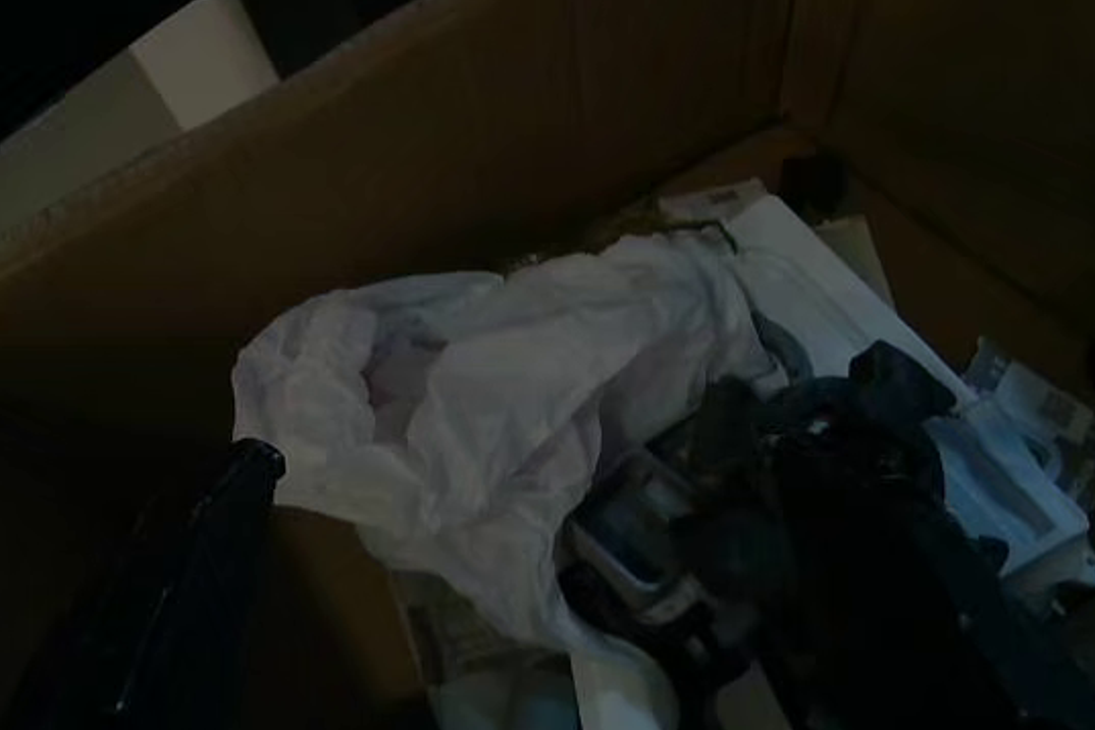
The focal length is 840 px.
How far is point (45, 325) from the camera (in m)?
0.331
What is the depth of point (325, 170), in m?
0.355
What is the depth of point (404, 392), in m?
0.330
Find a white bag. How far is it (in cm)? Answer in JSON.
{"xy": [480, 398], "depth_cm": 30.2}
